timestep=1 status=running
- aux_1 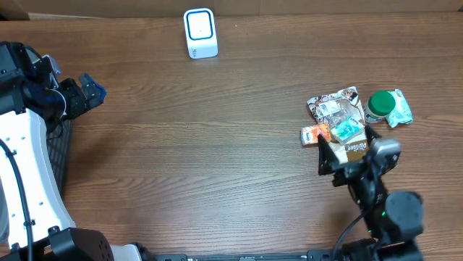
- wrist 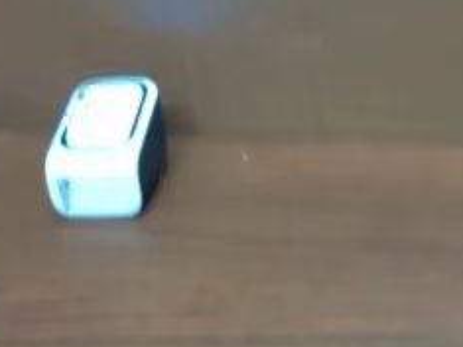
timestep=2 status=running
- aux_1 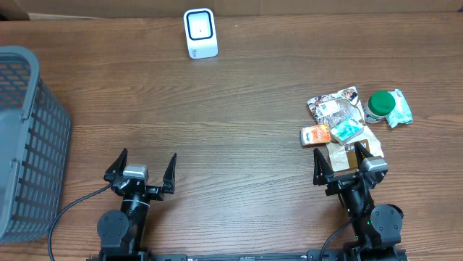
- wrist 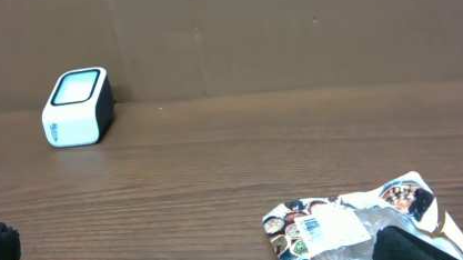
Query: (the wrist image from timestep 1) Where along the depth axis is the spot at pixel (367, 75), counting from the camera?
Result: 63.4 cm
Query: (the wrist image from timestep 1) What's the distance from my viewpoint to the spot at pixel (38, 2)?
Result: 72.5 cm
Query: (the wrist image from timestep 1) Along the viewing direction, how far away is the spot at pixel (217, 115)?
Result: 72.2 cm
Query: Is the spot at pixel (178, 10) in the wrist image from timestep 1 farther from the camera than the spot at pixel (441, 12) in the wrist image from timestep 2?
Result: yep
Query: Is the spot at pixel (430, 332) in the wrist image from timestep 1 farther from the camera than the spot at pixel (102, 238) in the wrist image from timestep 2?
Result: yep
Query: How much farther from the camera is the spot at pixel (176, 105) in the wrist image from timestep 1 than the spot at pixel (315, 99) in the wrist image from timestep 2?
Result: 14.9 cm
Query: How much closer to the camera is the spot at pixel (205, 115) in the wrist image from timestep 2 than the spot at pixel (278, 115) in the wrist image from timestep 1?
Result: 10.2 cm
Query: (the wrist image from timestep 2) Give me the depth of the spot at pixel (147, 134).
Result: 55.6 cm
